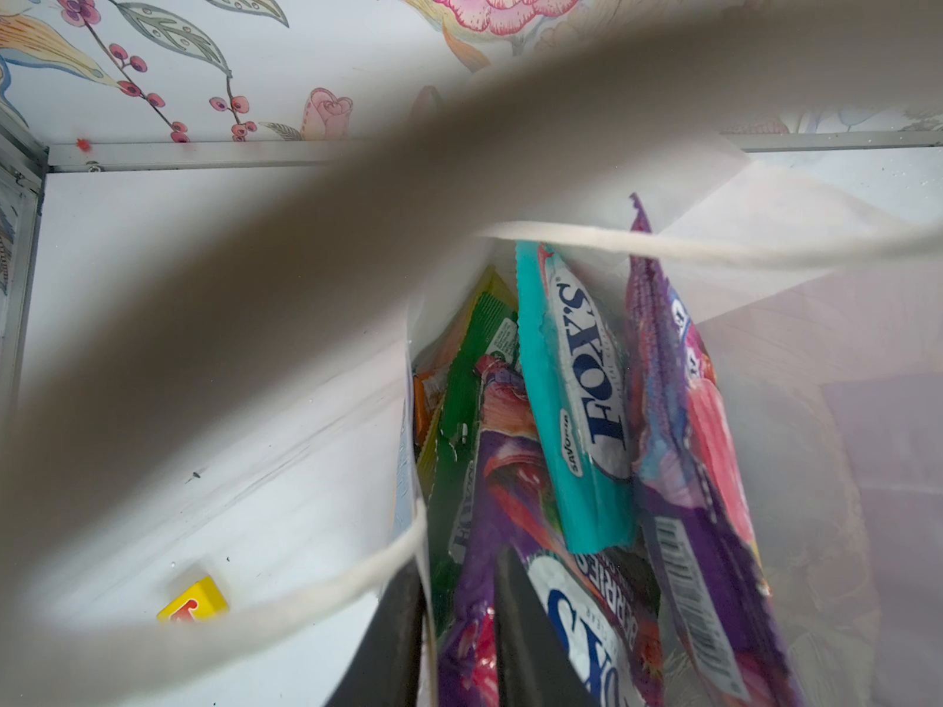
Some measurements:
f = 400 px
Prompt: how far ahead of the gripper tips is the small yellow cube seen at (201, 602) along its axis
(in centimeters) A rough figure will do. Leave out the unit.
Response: 11

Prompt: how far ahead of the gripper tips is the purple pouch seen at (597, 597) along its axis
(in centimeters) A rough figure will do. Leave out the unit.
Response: 2

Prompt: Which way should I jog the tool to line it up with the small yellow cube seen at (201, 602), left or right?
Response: left

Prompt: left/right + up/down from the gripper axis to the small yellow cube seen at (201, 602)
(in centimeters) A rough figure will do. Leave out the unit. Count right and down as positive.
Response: (-17, +18)

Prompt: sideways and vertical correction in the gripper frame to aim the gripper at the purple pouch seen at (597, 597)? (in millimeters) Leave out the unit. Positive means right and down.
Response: (+46, +40)

